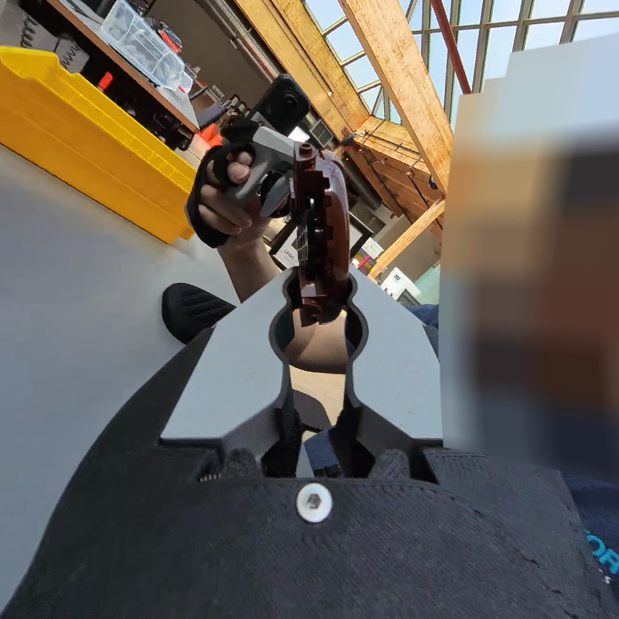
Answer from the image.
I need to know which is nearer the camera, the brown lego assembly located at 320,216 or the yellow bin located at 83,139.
the brown lego assembly
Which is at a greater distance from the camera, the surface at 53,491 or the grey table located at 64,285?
the grey table located at 64,285
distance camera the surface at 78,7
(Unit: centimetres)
around 144.4 centimetres
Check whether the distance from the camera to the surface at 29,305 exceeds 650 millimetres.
no
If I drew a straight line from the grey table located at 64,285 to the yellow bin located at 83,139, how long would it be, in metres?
around 0.242 metres
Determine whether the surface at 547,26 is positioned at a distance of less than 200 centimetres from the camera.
no
